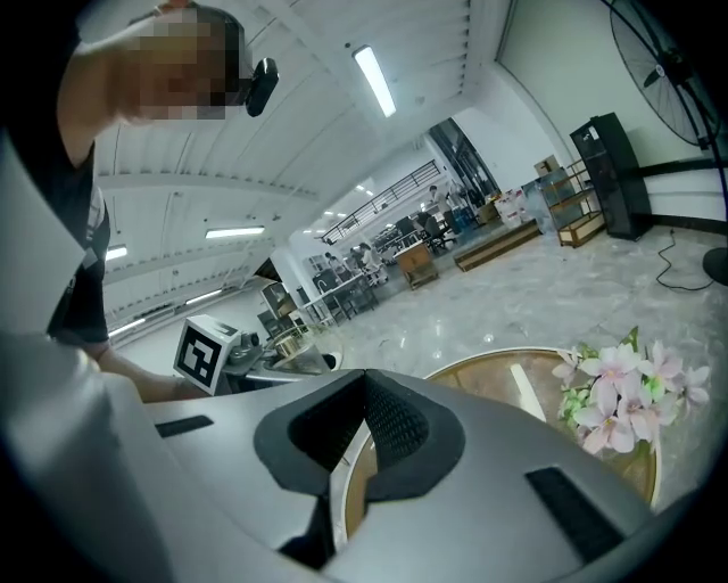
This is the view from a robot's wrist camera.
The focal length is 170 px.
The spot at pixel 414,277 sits 342 centimeters from the camera.
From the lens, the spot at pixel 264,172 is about 218 centimeters away.
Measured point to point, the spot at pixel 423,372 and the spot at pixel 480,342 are 47 centimeters apart.
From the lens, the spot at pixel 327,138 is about 218 centimeters away.
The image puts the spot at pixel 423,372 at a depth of 115 centimeters.
